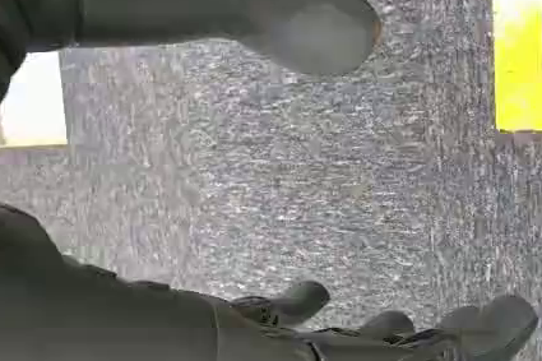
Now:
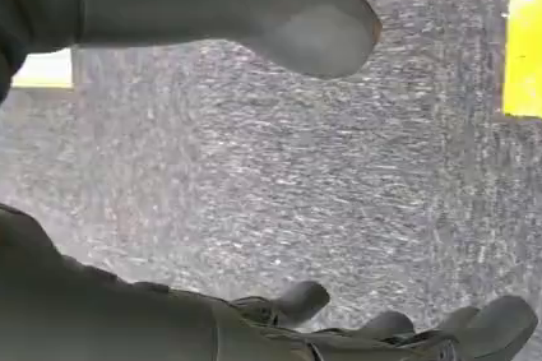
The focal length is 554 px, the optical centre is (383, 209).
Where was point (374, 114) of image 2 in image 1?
[369, 142]
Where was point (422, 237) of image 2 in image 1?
[427, 261]
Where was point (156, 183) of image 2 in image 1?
[155, 230]
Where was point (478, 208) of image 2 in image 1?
[481, 226]
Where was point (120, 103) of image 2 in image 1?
[115, 155]
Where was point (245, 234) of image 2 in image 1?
[248, 273]
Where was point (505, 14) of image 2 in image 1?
[490, 33]
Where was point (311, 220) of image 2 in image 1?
[314, 253]
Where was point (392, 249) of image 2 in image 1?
[397, 275]
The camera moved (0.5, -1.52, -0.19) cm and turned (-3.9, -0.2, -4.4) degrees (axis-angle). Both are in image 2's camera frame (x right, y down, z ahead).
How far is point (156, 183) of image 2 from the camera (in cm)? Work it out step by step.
Match in image 1: (155, 230)
Lens distortion: small
Corrected for the turn = (155, 230) rotated by (3.9, 0.2, 4.4) degrees = (158, 175)
Parallax in y = 175 - 183 = -8 px, too small to triangulate
Estimated depth: about 107.3 cm
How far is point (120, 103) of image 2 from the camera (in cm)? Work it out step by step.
Match in image 1: (115, 155)
Lens distortion: small
Corrected for the turn = (115, 155) rotated by (3.9, 0.2, 4.4) degrees = (121, 96)
Parallax in y = 96 - 103 = -7 px, too small to triangulate
Estimated depth: about 110.5 cm
